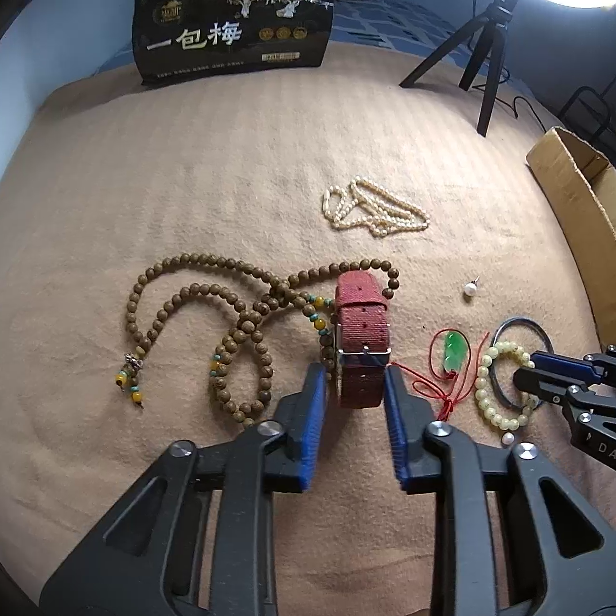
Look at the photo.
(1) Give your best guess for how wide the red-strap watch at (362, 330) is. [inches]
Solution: 0.8in
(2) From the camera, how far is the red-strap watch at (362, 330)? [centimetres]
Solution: Around 11.1cm.
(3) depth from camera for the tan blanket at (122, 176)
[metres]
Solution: 0.171m.
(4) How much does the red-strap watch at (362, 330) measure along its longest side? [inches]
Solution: I'd guess 2.4in.
